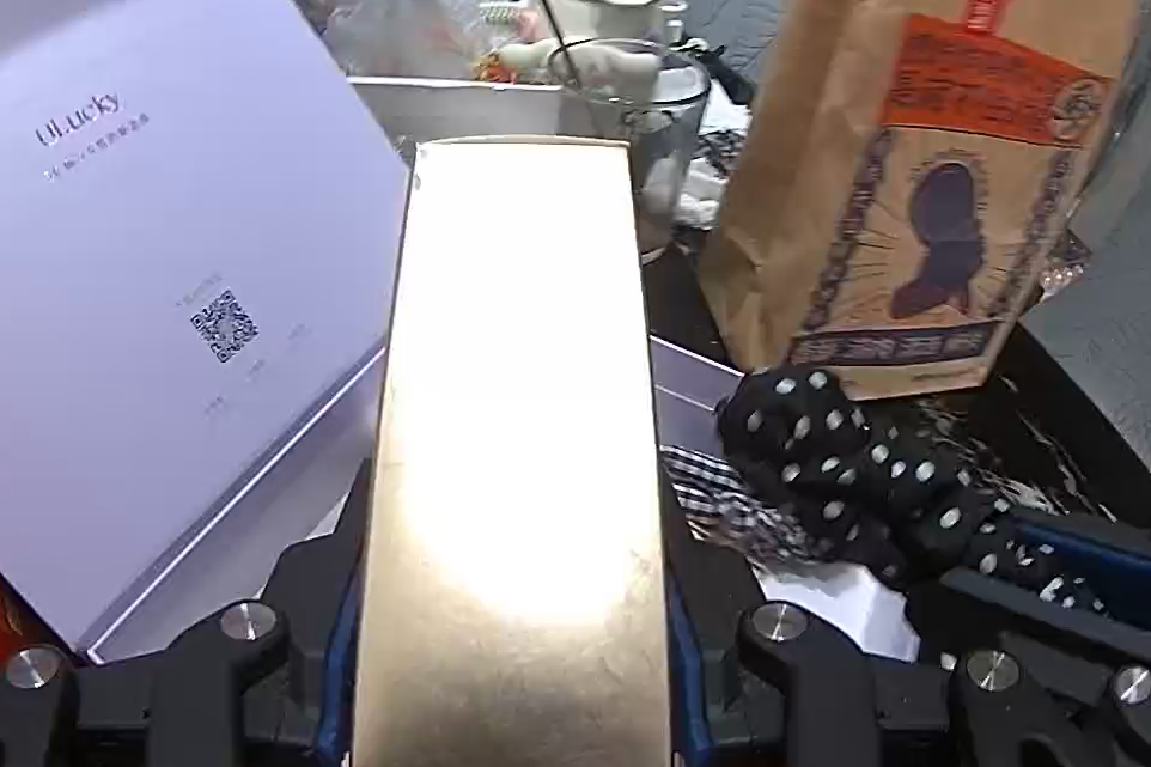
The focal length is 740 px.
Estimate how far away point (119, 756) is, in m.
0.06
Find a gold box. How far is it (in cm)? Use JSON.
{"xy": [511, 662], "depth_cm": 7.4}
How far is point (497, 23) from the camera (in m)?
0.42
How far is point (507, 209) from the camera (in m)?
0.11
